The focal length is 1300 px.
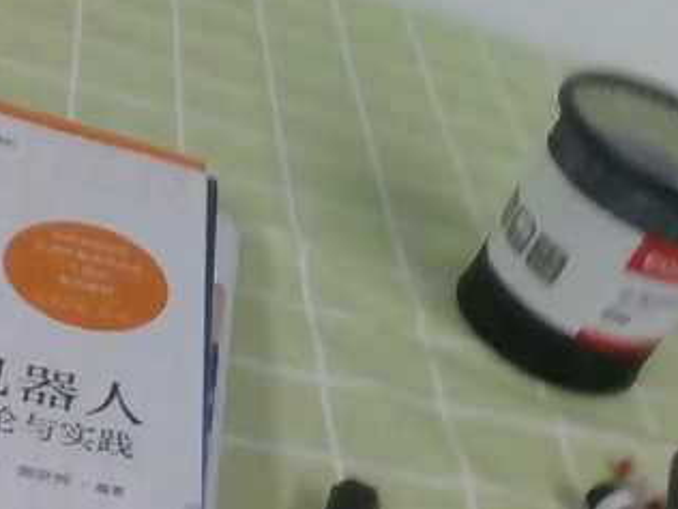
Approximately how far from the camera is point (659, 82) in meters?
0.837

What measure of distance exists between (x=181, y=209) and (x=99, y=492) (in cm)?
13.7

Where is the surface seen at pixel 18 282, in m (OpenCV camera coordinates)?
(-0.094, 0.008, 0.377)

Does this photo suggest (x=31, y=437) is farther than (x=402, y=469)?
No

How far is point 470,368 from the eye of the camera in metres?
0.496

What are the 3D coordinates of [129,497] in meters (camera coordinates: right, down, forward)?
(-0.053, 0.062, 0.329)

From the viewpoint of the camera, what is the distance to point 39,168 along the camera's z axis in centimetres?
42.7

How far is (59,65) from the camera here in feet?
1.836

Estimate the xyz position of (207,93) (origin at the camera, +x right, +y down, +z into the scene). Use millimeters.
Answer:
(-60, -74, 592)

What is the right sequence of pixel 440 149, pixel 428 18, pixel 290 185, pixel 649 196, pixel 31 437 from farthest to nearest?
pixel 428 18 > pixel 440 149 > pixel 290 185 > pixel 649 196 > pixel 31 437

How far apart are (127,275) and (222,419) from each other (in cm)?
5.7

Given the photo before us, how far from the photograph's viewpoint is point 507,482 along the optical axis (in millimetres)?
450

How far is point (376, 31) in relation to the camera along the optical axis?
28.56 inches

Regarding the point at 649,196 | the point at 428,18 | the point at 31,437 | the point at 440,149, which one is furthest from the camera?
the point at 428,18

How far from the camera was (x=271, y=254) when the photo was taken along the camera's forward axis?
1.659ft

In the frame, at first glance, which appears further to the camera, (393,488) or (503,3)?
(503,3)

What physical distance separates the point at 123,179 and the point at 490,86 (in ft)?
1.079

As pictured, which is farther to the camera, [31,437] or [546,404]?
[546,404]

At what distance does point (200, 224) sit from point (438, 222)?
16.6 cm

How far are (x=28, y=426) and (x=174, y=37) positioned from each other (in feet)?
1.063

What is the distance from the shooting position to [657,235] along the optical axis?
0.470 meters

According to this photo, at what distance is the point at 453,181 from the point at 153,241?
22.8cm

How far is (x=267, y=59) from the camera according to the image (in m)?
0.645
